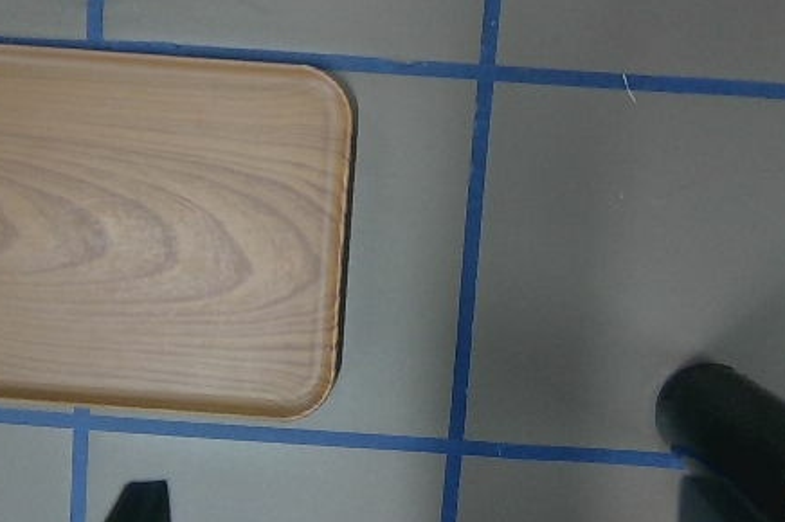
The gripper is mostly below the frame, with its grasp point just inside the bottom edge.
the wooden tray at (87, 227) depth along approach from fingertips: 36.9 cm
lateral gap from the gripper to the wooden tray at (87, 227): left: 18.4 cm
